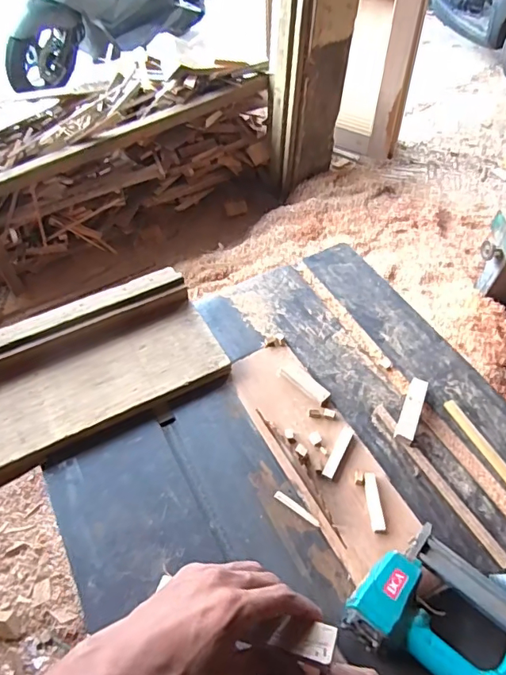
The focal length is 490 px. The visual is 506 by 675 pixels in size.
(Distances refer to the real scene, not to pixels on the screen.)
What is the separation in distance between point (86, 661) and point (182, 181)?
2.090 meters

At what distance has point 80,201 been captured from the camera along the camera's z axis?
6.370ft

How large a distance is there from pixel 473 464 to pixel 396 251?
142.2 centimetres

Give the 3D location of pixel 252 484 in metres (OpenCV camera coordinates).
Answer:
(-0.001, 0.222, 0.739)

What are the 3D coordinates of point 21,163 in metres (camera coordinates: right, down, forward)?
(-0.804, -0.602, 1.705)

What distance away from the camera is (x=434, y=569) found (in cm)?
63.9

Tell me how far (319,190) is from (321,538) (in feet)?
6.285

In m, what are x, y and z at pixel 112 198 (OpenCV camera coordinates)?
(-0.583, -0.577, 2.032)

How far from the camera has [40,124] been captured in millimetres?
1772

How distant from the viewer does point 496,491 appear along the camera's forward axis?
74.1 centimetres

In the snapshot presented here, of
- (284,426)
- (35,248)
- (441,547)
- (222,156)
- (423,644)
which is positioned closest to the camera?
(423,644)

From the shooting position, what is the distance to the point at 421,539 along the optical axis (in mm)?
648

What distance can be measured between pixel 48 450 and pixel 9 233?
131.9 centimetres

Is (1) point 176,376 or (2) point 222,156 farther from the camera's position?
(2) point 222,156

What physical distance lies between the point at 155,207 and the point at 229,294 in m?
1.322

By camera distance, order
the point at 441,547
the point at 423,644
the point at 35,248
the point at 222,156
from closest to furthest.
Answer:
1. the point at 423,644
2. the point at 441,547
3. the point at 35,248
4. the point at 222,156

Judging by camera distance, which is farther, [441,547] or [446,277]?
[446,277]

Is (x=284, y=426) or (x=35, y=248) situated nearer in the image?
(x=284, y=426)

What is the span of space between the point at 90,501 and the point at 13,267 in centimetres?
145.2

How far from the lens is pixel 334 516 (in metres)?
0.707

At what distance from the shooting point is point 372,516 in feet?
2.314

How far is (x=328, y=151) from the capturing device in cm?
238.0

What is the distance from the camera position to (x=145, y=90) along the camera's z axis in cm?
187.1
